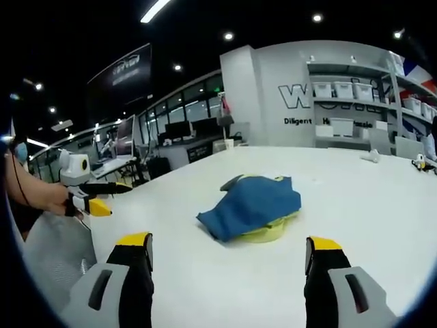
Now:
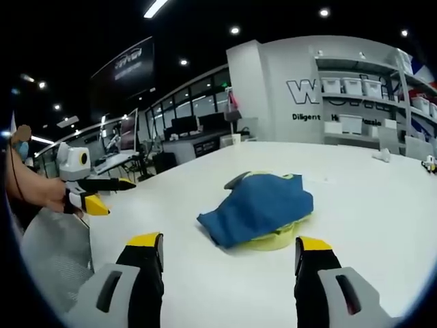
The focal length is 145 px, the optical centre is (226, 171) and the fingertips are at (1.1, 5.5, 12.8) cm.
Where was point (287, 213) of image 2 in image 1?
[278, 210]
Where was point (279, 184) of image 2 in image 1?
[270, 185]
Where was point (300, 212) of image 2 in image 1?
[289, 209]
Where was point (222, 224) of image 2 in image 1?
[219, 221]
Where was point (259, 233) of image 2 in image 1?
[252, 228]
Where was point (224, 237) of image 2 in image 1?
[222, 232]
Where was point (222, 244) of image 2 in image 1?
[220, 239]
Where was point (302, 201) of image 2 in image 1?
[291, 200]
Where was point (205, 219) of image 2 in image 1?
[204, 217]
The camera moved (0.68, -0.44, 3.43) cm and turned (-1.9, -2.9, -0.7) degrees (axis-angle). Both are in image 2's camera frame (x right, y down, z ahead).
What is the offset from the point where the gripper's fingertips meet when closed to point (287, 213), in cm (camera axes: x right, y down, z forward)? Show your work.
Match in image 1: (278, 210)
Lens distortion: small
With the camera's turn undone = (278, 210) rotated by (1.9, 2.9, 0.7) degrees = (285, 206)
Disparity in y = 206 − 213 = -7 px, too small to triangulate
Estimated depth ≈ 23.1 cm
Right of the camera ≈ 10.8 cm
Down from the camera ≈ 7.4 cm
Offset = (right, down, depth) − fingertips = (10.8, 7.4, 23.1) − (1.1, 5.5, 12.8) = (9.7, 1.9, 10.3) cm
Is that point where the fingertips would close? no
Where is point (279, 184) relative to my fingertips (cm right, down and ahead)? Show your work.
Match in image 1: (270, 185)
Lens distortion: small
With the camera's turn undone = (270, 185) rotated by (1.9, 2.9, 0.7) degrees = (278, 181)
Disparity in y = 181 − 184 = -3 px, too small to triangulate
Estimated depth ≈ 29.3 cm
Right of the camera ≈ 11.3 cm
Down from the camera ≈ 2.7 cm
Offset = (right, down, depth) − fingertips = (11.3, 2.7, 29.3) − (1.1, 5.5, 12.8) = (10.2, -2.8, 16.5) cm
Is that point where the fingertips would close? no
